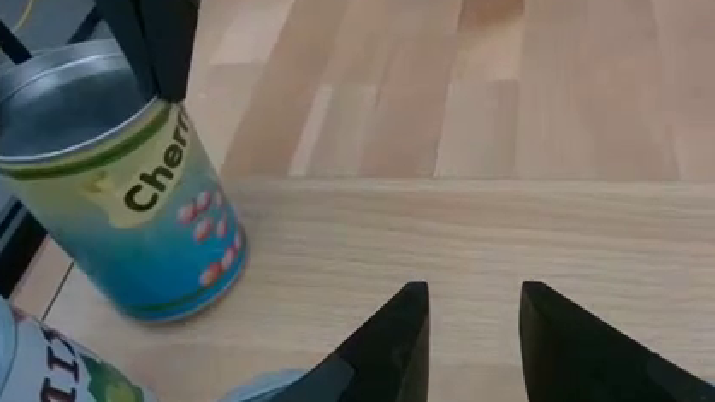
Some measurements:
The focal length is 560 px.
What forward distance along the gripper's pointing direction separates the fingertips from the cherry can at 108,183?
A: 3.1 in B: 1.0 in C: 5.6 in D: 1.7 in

A

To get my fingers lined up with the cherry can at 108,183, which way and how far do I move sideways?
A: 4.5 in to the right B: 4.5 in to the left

B

